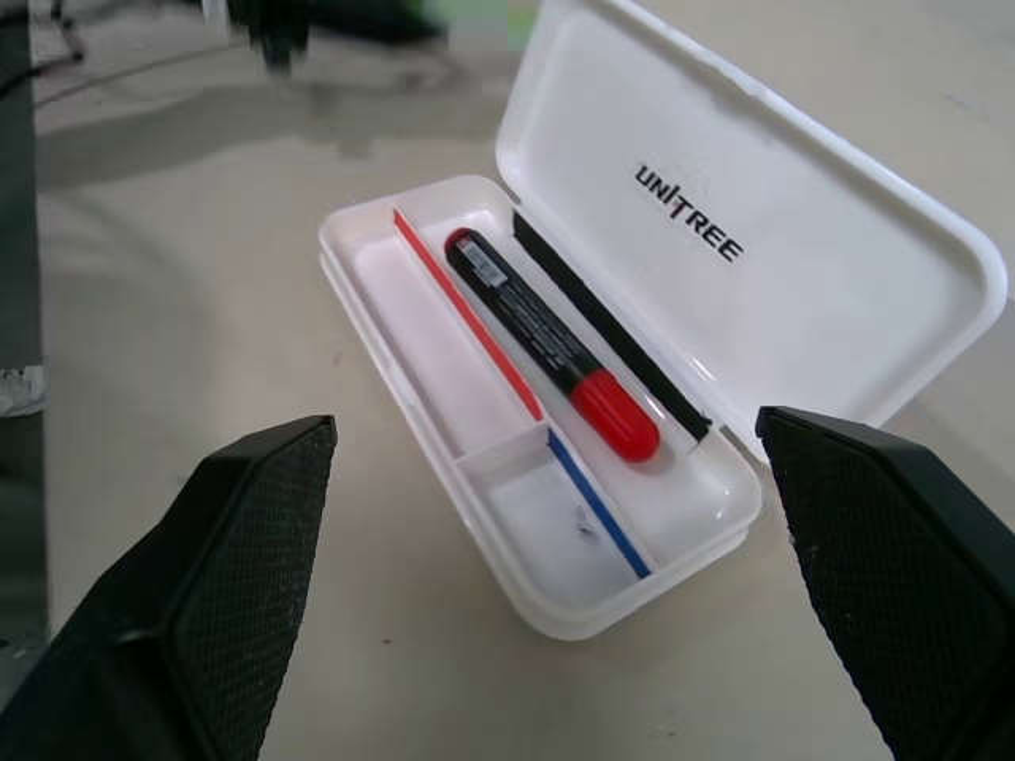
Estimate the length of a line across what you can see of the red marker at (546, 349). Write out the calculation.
Real size ≈ 1.6 cm
Edges: (535, 360), (568, 330)
Size in pixels = √((568 - 535)² + (360 - 330)²) = 45 px
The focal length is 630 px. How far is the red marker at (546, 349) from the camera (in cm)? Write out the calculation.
Distance from the camera = focal length · real size / size in pixels = 630 · 1.6 / 45 = 22.4 cm
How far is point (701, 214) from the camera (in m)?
0.207
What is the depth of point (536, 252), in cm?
26.4
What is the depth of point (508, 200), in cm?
27.2
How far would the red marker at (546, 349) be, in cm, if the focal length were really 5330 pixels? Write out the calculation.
Distance from the camera = focal length · real size / size in pixels = 5330 · 1.6 / 45 = 189.5 cm
